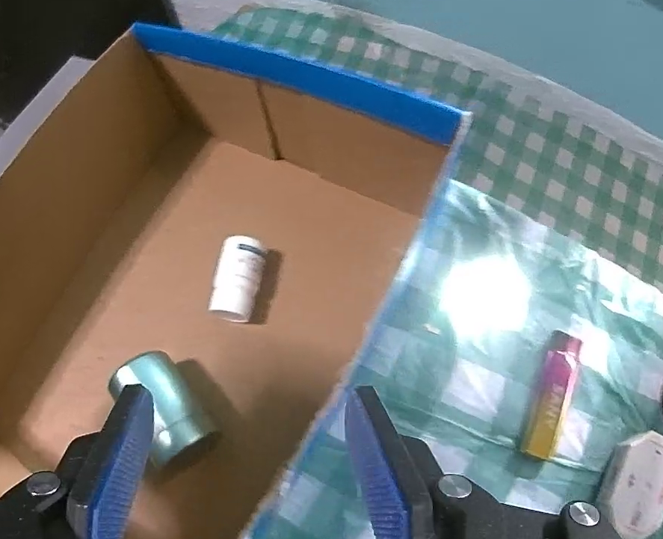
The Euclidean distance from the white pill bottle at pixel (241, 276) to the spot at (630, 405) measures 27.1 centimetres.
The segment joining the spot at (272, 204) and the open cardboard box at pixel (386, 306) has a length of 16.7 centimetres.
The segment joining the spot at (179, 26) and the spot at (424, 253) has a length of 113.5 centimetres.
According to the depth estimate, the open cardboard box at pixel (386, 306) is 17.5 centimetres from the camera.
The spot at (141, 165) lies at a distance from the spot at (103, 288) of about 10.1 centimetres.
